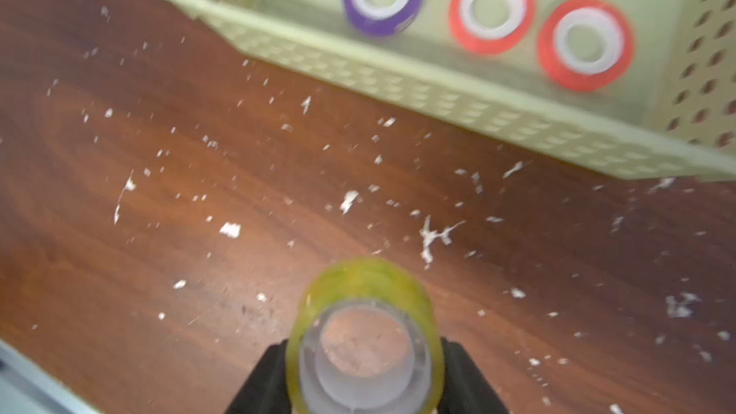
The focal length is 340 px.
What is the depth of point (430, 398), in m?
0.080
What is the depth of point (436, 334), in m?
0.080
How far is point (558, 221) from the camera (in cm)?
21.5
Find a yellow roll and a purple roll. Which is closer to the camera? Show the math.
Yellow roll: pixel (359, 412), depth: about 8.5 cm
Purple roll: pixel (380, 21), depth: about 23.4 cm
Comparison: 8.5 < 23.4
Closer: yellow roll
